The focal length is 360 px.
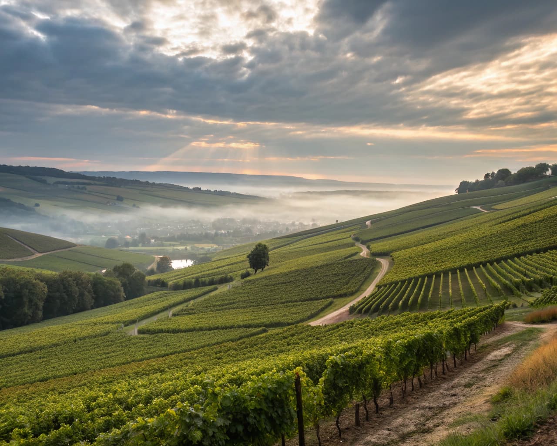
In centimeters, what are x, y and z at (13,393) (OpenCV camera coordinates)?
(-2448, 1576, 3362)

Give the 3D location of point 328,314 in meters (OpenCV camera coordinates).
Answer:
(8.11, 14.91, 59.31)

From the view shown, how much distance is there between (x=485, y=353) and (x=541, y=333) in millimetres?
4727

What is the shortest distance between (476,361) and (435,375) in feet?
12.4

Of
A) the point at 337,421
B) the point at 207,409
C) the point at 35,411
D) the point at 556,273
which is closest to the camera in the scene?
the point at 207,409

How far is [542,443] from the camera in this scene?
8852 millimetres

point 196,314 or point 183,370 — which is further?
point 196,314

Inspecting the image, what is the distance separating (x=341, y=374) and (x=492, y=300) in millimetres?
35944

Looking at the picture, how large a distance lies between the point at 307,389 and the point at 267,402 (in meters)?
1.82

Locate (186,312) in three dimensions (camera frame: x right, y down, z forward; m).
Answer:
(-18.84, 18.39, 74.94)

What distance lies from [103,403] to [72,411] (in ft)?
10.2

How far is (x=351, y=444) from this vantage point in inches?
502

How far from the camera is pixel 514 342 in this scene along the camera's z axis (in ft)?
80.1

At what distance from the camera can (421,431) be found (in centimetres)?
1238

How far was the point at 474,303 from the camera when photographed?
4494 cm

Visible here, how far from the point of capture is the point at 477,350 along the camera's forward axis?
25.6m

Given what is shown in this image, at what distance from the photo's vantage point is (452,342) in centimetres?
2120

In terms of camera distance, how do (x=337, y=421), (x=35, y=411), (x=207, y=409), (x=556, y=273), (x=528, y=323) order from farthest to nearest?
(x=556, y=273) → (x=528, y=323) → (x=35, y=411) → (x=337, y=421) → (x=207, y=409)

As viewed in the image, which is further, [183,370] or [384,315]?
[384,315]

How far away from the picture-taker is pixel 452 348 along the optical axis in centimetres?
2120

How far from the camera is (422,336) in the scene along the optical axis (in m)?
19.1

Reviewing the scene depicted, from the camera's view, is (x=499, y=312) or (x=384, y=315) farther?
(x=384, y=315)

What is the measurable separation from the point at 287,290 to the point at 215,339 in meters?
31.5
